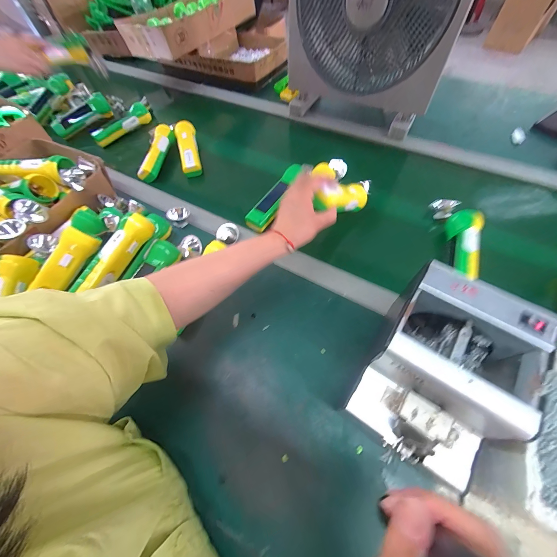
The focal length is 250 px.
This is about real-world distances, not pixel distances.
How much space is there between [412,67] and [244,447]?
783 mm

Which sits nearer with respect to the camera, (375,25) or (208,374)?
(208,374)

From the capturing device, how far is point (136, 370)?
0.253 metres

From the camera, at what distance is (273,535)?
279 mm

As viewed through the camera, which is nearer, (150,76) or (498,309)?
(498,309)

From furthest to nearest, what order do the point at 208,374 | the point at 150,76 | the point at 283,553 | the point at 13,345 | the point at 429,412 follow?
1. the point at 150,76
2. the point at 208,374
3. the point at 283,553
4. the point at 429,412
5. the point at 13,345

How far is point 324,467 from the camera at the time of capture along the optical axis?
1.010ft

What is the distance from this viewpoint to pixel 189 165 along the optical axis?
1.887 ft

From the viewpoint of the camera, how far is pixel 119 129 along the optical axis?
697mm

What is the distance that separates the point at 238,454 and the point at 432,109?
0.870m

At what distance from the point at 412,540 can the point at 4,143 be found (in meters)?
0.866

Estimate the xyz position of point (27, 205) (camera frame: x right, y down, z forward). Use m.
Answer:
(-0.432, -0.125, 0.431)

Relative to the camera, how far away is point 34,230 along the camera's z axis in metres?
0.444

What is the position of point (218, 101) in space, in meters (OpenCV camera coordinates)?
(-0.193, -0.571, 0.807)

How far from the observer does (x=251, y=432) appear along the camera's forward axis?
0.331 metres

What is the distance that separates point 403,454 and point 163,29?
41.22 inches

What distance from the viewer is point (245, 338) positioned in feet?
1.301

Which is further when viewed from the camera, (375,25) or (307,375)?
(375,25)

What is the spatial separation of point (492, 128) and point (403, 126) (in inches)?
9.04

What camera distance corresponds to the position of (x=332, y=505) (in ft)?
0.942

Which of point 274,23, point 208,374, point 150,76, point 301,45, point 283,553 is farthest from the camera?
point 274,23

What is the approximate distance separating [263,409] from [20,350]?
26.5 cm

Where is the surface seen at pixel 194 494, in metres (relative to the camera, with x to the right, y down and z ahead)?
(-0.100, 0.258, 0.300)
